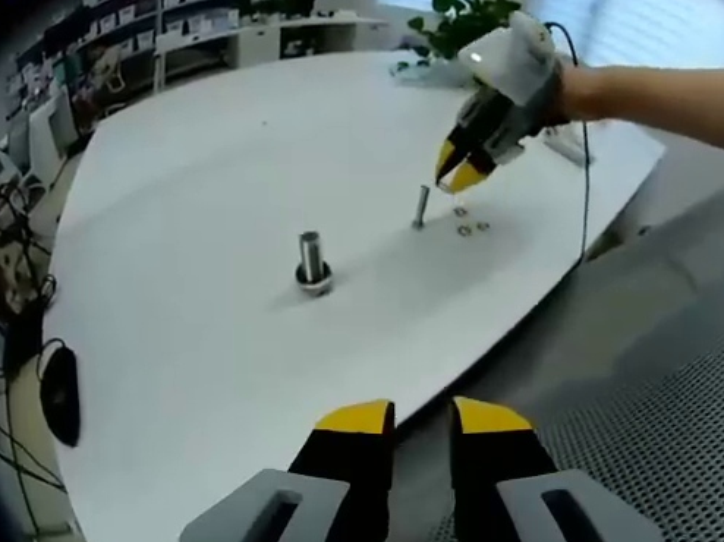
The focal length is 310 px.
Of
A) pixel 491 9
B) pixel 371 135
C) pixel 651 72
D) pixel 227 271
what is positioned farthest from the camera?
pixel 491 9

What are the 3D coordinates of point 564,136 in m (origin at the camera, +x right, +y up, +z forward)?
(0.473, 0.326, 0.575)

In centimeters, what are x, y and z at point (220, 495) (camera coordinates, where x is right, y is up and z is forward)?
(-12.8, -18.4, 18.8)

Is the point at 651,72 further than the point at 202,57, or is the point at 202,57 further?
the point at 202,57

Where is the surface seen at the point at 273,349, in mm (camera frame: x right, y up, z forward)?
(-85, -73, 279)

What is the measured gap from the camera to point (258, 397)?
248 mm

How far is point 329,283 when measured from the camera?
1.045ft

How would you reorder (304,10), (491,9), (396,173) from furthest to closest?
1. (304,10)
2. (491,9)
3. (396,173)

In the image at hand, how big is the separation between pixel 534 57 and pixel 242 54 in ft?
10.665

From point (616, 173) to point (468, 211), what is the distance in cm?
56.6

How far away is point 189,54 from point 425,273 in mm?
5168

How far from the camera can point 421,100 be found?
0.720m

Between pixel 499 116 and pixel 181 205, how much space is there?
0.445 m

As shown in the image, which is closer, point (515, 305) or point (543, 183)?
point (515, 305)

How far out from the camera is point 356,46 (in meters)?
2.792

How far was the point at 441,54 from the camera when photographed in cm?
77.6

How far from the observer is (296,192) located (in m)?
0.428

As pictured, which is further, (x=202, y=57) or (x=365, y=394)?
(x=202, y=57)

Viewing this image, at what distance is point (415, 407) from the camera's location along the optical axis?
0.805ft

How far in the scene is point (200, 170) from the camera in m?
0.466

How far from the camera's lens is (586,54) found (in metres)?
1.400

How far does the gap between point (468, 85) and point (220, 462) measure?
3.668ft

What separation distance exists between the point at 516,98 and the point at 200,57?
511.7 centimetres
